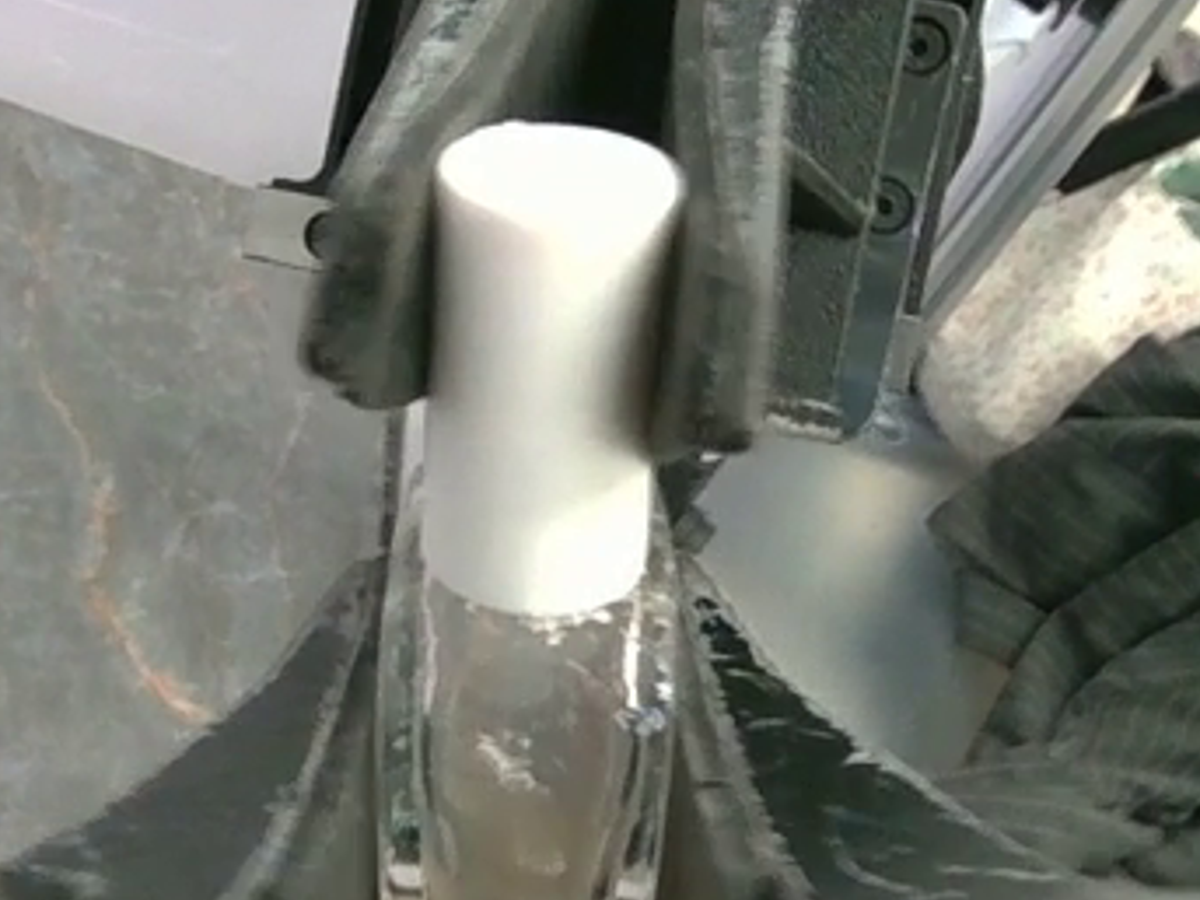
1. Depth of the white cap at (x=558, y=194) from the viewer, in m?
About 0.093 m
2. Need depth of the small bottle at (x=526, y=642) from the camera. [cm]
About 10.4 cm
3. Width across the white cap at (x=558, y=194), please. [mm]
About 13 mm
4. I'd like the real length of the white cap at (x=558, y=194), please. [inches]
About 1.3 in
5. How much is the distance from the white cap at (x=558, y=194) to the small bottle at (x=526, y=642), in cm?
About 3.2 cm
